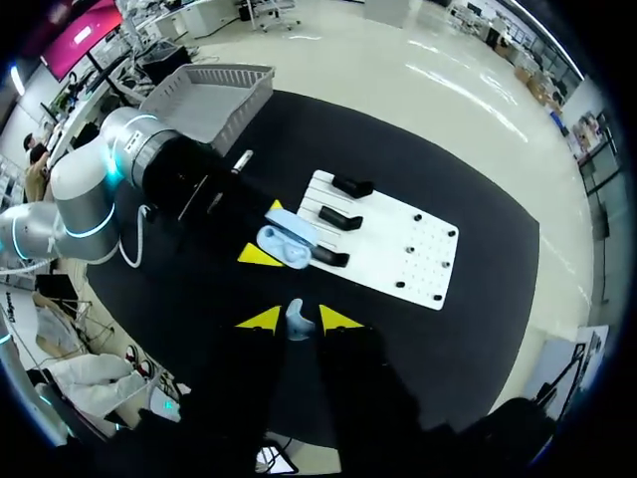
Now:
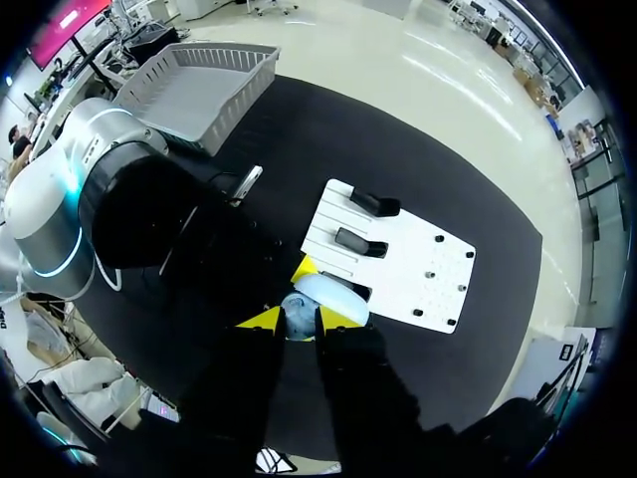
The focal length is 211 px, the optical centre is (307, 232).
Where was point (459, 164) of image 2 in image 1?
[439, 155]
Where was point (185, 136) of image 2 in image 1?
[199, 139]
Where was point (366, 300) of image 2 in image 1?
[344, 265]
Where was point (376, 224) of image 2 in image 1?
[357, 206]
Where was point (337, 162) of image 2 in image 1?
[327, 158]
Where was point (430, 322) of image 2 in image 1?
[414, 295]
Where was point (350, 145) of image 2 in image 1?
[335, 144]
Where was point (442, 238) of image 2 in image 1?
[420, 217]
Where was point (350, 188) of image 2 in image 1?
[332, 176]
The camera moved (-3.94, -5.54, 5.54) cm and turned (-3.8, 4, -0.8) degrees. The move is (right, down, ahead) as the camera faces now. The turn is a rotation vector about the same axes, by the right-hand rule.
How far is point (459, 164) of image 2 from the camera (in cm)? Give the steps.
Match in image 1: (439, 155)
Lens distortion: too large to triangulate
Depth by eye ≈ 32.7 cm
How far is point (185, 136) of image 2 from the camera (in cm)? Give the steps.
Match in image 1: (199, 139)
Lens distortion: too large to triangulate
Depth by eye ≈ 22.7 cm
